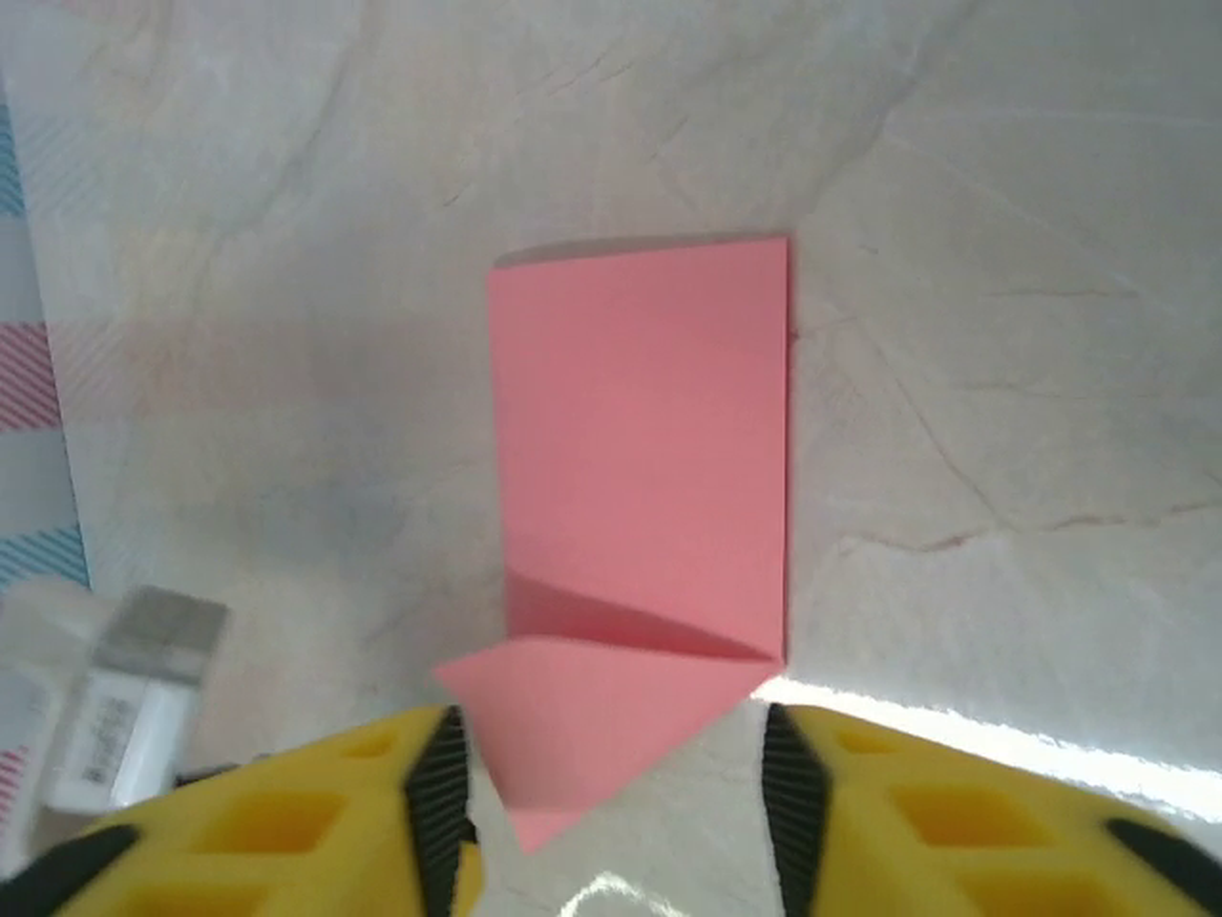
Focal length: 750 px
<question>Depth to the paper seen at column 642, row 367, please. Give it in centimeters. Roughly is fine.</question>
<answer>19cm</answer>
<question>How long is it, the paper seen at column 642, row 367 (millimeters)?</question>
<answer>155mm</answer>
